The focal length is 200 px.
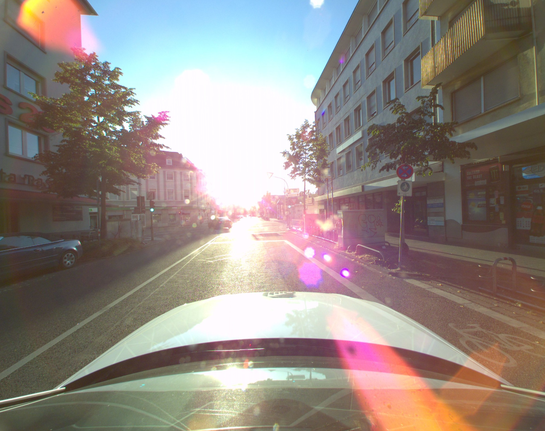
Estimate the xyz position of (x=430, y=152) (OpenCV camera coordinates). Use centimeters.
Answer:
(416, -165, 551)

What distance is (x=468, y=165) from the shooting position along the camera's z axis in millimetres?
8318

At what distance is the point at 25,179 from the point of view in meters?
10.0

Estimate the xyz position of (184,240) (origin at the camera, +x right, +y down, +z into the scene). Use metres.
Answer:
(-6.64, 1.83, 14.69)

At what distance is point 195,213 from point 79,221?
28.4 metres

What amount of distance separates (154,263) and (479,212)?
12515 millimetres

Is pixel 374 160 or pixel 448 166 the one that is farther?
pixel 448 166

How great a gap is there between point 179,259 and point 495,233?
11.7 meters

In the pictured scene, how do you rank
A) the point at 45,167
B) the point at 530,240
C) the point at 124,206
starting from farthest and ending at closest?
the point at 124,206
the point at 45,167
the point at 530,240

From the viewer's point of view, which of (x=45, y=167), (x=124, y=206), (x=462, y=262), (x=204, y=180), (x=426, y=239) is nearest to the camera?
(x=462, y=262)

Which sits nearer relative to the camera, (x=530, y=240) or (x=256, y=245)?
(x=530, y=240)

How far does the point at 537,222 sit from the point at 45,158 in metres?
19.0

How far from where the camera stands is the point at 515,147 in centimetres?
687

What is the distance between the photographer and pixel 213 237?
15386 millimetres

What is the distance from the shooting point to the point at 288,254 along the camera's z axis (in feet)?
26.0

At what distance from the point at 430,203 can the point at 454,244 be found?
2.49 m

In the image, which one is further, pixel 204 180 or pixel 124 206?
pixel 204 180

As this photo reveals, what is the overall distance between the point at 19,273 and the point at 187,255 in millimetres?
4301

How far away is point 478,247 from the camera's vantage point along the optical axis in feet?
24.6

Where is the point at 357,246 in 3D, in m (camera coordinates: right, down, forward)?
(3.54, 1.39, 8.90)

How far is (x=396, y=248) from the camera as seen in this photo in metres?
6.80

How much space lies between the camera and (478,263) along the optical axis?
5502mm

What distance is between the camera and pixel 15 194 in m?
8.78
